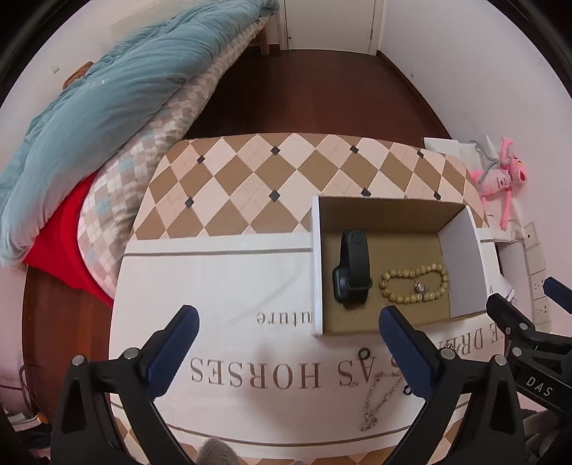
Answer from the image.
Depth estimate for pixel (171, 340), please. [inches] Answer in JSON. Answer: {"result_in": 3.1}
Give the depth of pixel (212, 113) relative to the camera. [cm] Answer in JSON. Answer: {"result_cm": 108.1}
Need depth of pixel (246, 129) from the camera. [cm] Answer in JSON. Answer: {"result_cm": 99.5}
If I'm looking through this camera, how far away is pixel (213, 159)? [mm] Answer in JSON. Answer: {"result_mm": 313}
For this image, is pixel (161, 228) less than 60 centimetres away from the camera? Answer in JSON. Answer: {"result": true}
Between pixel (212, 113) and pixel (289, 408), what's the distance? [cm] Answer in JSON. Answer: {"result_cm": 137.6}
